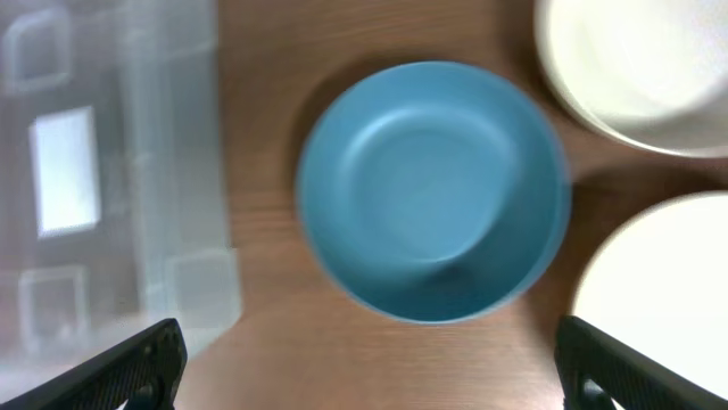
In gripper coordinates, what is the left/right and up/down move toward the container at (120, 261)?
left by 0.248 metres, down by 0.138 metres
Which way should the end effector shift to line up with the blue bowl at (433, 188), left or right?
right
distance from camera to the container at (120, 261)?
0.375 metres
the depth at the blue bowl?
0.326 metres
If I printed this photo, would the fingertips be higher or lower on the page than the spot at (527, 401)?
higher
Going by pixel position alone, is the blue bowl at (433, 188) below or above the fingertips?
above
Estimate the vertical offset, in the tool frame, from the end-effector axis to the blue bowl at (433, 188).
down by 0.052 metres
